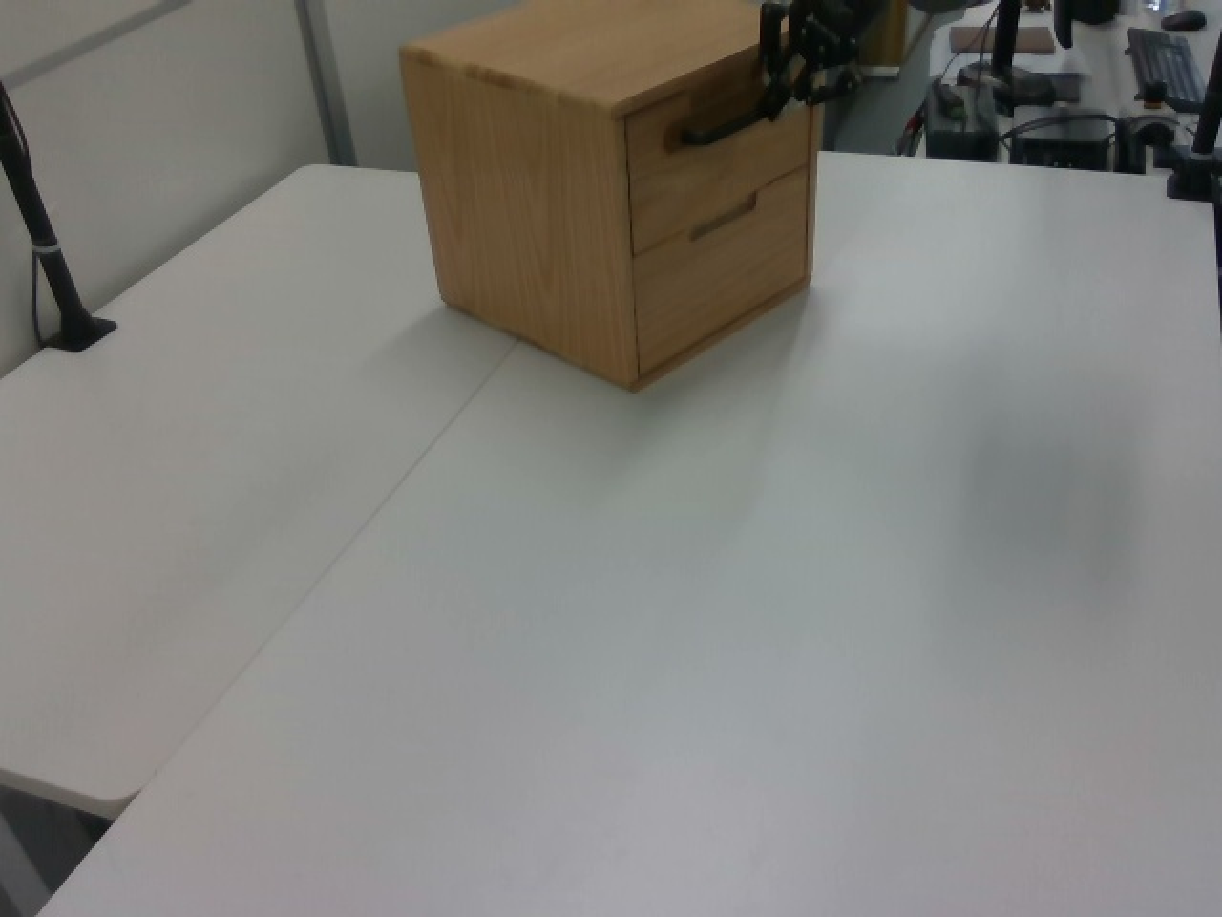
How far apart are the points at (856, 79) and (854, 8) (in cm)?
7.9
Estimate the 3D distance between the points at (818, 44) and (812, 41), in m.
0.013
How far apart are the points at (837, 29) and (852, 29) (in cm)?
1.5
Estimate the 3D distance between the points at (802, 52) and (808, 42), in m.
0.012
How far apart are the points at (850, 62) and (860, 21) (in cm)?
5.0
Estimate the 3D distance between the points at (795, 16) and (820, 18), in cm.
4.8
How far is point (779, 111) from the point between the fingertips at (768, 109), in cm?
1.9
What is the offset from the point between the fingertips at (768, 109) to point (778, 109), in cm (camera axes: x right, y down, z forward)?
0.8, 0.6, -1.9
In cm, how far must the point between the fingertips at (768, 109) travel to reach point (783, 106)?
2.4
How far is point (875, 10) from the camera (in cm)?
112.2
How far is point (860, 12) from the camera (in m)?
1.118
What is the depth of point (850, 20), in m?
1.125
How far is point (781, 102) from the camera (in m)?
1.230
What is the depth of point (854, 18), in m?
1.124
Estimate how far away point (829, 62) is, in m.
1.177
